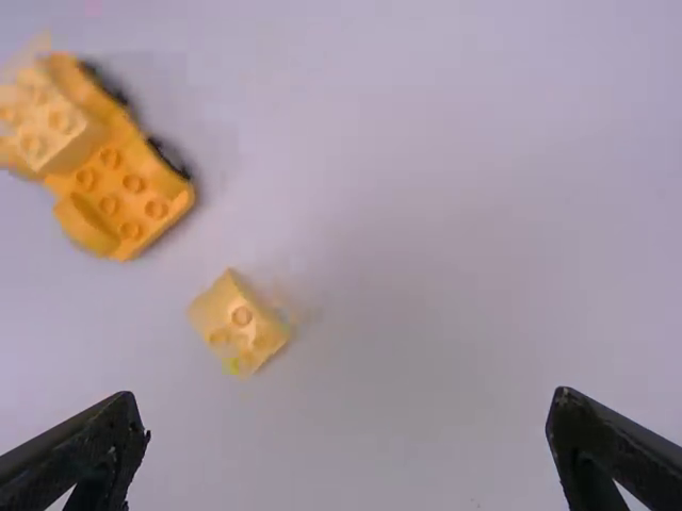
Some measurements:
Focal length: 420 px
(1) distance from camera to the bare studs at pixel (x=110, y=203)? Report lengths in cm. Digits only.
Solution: 19.4
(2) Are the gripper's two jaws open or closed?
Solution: The gripper's jaws are open, with a wide gap between them.
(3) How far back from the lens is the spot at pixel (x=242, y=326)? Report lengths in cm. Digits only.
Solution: 19.9
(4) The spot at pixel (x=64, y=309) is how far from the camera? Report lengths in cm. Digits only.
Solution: 21.9
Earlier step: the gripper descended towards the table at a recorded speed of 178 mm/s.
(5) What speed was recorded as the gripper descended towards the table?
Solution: 178 mm/s
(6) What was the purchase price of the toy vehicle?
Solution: The photo does not show what the toy vehicle cost, so its price cannot be determined.
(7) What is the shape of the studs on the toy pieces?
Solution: Round, like short cylinders
